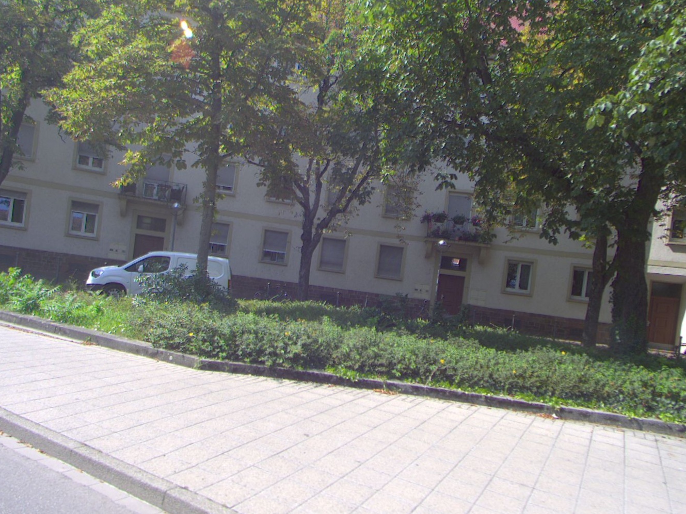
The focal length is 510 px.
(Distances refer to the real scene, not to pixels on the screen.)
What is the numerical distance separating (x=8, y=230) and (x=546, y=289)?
989 inches

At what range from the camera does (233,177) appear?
2586 centimetres

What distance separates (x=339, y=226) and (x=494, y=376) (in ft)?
65.0

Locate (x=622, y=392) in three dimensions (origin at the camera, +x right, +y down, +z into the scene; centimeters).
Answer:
(355, 166, 656)

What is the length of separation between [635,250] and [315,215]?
13.9 metres

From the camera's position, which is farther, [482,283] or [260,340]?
[482,283]

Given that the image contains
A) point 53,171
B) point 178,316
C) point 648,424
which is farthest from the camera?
point 53,171

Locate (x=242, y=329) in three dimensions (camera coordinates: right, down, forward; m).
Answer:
(-1.37, 0.95, 6.81)

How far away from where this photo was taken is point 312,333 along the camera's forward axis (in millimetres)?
7058

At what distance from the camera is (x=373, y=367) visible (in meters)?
6.86

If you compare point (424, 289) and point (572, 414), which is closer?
point (572, 414)

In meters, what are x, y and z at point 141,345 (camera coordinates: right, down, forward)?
(-2.88, 1.21, 7.07)

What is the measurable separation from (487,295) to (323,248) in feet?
28.0

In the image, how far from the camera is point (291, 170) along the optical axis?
462 inches

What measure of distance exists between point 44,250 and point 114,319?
16824mm

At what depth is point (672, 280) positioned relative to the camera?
941 inches

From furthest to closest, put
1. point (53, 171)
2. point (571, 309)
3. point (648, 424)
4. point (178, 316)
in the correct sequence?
1. point (571, 309)
2. point (53, 171)
3. point (178, 316)
4. point (648, 424)

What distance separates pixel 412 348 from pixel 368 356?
0.61m

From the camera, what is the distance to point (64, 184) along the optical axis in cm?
2325

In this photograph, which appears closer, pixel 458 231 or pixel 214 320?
pixel 214 320

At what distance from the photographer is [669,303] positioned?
951 inches

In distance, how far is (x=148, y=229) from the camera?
24.9m

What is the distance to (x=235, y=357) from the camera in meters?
6.58
